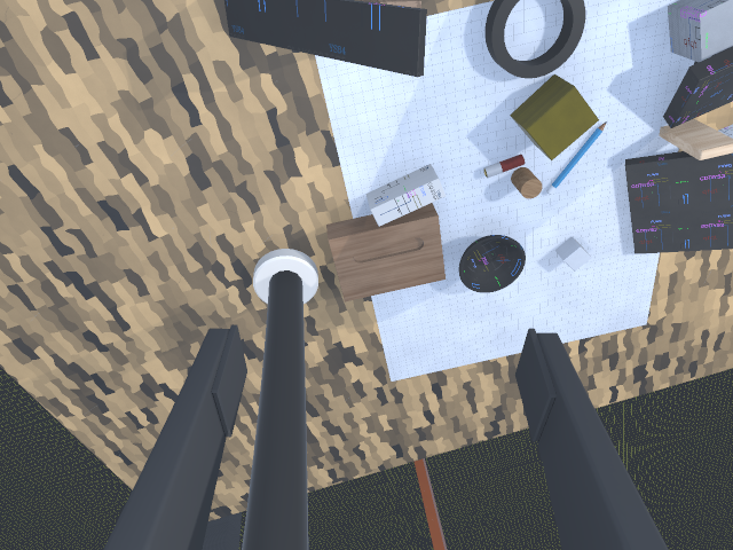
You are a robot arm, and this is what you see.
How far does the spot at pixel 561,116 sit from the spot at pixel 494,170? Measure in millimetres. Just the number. 105
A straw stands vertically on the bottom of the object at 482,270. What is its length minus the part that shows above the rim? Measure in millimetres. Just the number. 33
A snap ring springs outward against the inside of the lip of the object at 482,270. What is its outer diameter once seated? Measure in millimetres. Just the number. 87
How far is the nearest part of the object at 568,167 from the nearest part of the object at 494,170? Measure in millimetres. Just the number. 57
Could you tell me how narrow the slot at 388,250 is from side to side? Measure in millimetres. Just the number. 20
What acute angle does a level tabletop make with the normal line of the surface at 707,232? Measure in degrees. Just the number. 60
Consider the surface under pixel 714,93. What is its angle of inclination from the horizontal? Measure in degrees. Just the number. 36
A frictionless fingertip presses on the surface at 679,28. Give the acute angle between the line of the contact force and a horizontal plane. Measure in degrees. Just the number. 0
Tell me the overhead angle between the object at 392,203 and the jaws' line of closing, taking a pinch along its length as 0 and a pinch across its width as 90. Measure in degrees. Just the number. 25
